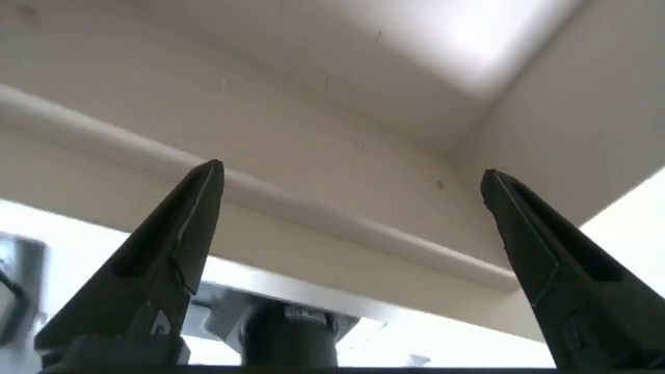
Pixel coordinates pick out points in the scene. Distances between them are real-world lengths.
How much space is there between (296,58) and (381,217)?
0.458ft

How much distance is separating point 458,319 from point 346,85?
18.4 cm

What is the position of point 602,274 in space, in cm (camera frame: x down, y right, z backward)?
(2.1, 6.3, -7.8)

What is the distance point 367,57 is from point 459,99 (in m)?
0.088

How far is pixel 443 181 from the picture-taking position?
0.876 ft

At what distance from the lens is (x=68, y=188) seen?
0.424ft

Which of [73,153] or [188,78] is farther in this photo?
[188,78]

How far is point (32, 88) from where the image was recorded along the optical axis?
5.38 inches

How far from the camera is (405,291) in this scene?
182 mm

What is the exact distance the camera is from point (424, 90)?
0.916 feet

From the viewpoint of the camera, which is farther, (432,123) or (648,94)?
(432,123)

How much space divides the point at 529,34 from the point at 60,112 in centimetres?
28.8

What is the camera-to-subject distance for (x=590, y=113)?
0.193 metres

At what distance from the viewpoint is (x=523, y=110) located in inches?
9.43

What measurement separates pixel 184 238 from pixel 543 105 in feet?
0.768

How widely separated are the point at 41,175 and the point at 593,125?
10.49 inches

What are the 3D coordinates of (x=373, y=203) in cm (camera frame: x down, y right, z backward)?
(1.0, 2.5, -20.1)

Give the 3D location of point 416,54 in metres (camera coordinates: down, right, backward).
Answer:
(-0.101, 0.065, -0.261)

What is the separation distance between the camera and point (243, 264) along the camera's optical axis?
0.479 ft

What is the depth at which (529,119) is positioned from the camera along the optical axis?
0.761ft

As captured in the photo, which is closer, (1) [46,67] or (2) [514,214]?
(2) [514,214]

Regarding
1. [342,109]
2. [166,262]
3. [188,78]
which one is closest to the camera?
[166,262]

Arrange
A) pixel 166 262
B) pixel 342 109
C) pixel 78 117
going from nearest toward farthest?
pixel 166 262, pixel 78 117, pixel 342 109
